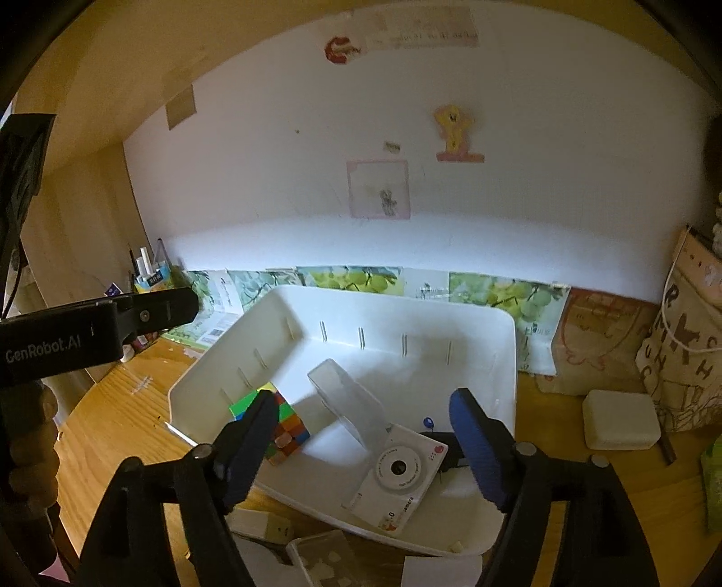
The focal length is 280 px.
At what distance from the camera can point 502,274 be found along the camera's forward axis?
29.6cm

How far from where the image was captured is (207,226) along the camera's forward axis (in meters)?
0.401

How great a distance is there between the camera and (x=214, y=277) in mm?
464

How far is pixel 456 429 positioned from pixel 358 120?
0.299 metres

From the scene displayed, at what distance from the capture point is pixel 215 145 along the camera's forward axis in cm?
30.6

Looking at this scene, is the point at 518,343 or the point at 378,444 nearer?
the point at 378,444

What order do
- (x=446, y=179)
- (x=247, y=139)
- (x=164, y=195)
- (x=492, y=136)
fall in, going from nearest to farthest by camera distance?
(x=492, y=136) < (x=446, y=179) < (x=247, y=139) < (x=164, y=195)

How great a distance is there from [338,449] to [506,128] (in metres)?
0.366

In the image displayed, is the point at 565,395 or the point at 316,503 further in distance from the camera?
the point at 565,395

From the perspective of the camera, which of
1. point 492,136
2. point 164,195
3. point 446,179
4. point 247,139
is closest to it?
point 492,136

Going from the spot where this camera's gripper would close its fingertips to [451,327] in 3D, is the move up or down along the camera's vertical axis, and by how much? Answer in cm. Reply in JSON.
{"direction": "up", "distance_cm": 2.7}

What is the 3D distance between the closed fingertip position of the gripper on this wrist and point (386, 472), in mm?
112

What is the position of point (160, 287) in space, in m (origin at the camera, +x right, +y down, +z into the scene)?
(-0.406, -0.063, 0.440)

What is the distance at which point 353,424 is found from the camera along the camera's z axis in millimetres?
236

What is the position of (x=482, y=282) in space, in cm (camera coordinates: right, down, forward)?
(13.8, -4.3, 30.6)

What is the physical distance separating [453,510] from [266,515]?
15.5 cm

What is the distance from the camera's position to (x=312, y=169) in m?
0.296

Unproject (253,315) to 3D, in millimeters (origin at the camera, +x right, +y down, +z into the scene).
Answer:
(-144, -4, 340)

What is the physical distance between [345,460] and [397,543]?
0.137 metres

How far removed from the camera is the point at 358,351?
373mm

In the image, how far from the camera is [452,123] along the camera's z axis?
0.706 feet

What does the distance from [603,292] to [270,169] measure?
45.3cm

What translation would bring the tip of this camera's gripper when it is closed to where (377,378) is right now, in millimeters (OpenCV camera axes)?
(14, 36, 204)

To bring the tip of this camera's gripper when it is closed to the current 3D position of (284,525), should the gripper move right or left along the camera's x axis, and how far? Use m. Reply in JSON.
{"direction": "left", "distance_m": 0.066}

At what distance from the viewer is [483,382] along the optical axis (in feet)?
0.989

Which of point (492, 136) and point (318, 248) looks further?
point (318, 248)

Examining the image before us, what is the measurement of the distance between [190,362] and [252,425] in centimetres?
40.5
